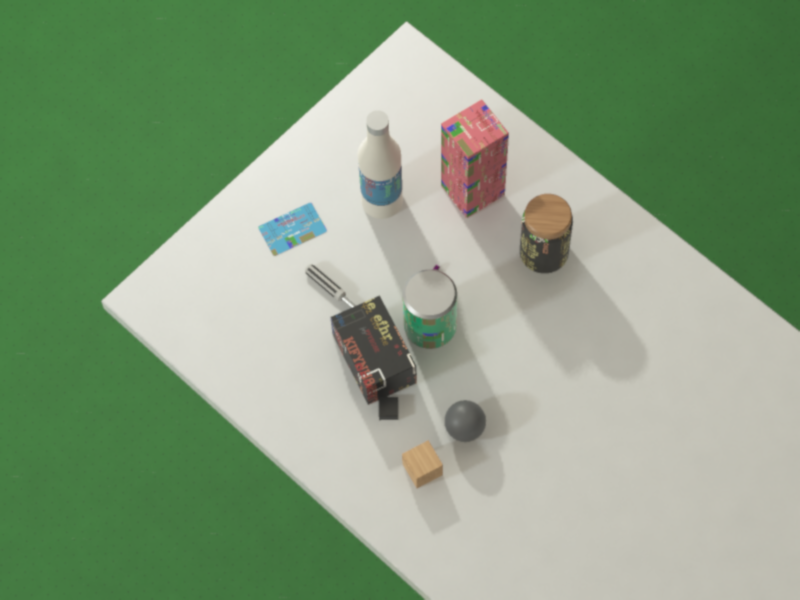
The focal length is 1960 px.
Estimate how far from the lens the block at (388, 408) is. Reply in plain English.

It's about 2.67 meters away.

check: width of the ball < 0.037 meters? True or false?

False

For a two-finger grasp, how wide is the jar? Reply in plain English.

roughly 0.07 meters

